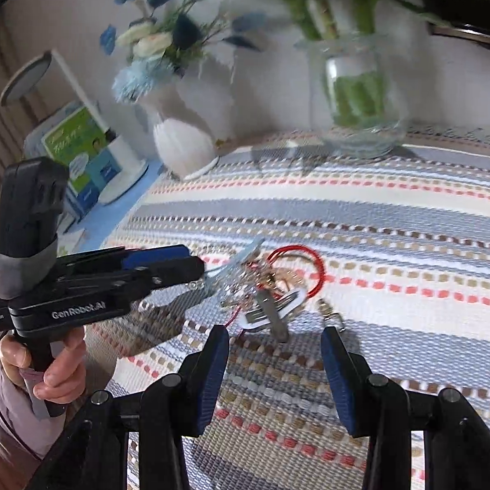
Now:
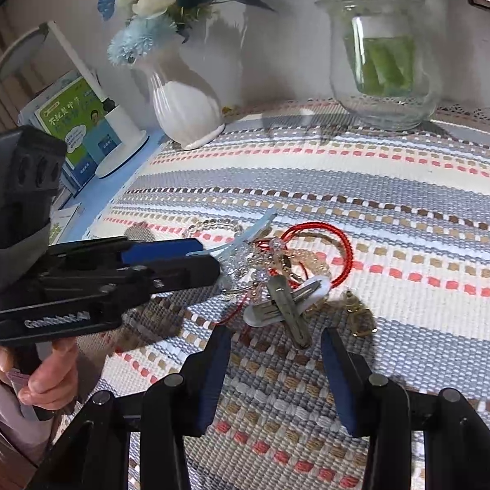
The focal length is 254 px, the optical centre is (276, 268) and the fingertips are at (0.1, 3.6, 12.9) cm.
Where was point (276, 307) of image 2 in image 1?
[263, 313]
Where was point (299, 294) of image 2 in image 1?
[281, 303]
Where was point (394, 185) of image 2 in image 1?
[363, 209]
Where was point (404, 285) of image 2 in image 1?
[369, 292]
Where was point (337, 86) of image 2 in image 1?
[316, 121]
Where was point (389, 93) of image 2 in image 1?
[363, 124]
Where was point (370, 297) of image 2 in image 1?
[340, 303]
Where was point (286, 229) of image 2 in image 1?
[271, 251]
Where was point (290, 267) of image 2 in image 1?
[275, 282]
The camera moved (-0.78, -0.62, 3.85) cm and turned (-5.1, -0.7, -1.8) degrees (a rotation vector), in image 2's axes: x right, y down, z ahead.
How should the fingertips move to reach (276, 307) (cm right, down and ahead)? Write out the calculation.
In image 1: (263, 313)
Lens distortion: small
Without the rotation = (263, 313) rotated by (5.1, 0.7, 1.8) degrees = (265, 290)
Parallax in y = 290 - 307 = -17 px
Pixels from centre = 290 - 268 = 22 px
Depth = (focal length × move down - pixels from centre × move ahead) / parallax = (254 × (-0.62) - 22 × 3.85) / (-17) = (-157.48 - 84.7) / (-17) = -242.18 / (-17) = 14.2 cm
Right of the camera = (x - centre x) × depth / focal length = (276 - 276) × 14.2 / 254 = 0.0 cm
Down from the camera = (y - centre y) × depth / focal length = (307 - 268) × 14.2 / 254 = 2.2 cm
Offset = (right, down, depth) - fingertips = (0.0, 2.2, 14.2) - (0.1, 3.6, 12.9) = (-0.1, -1.4, 1.3) cm
Is that point where the fingertips would close? no
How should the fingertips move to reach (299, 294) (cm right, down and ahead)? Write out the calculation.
In image 1: (281, 303)
Lens distortion: small
Without the rotation = (281, 303) rotated by (5.1, 0.7, 1.8) degrees = (283, 280)
Parallax in x = 283 - 299 = -16 px
Pixels from centre = 283 - 276 = 7 px
Depth = (focal length × move right - pixels from centre × move ahead) / parallax = (254 × (-0.78) - 7 × 3.85) / (-16) = (-198.12 - 26.95) / (-16) = -225.07 / (-16) = 14.1 cm
Right of the camera = (x - centre x) × depth / focal length = (299 - 276) × 14.1 / 254 = 1.3 cm
Down from the camera = (y - centre y) × depth / focal length = (294 - 268) × 14.1 / 254 = 1.4 cm
Offset = (right, down, depth) - fingertips = (1.3, 1.4, 14.1) - (0.1, 3.6, 12.9) = (1.2, -2.2, 1.2) cm
Is that point where the fingertips would close? no
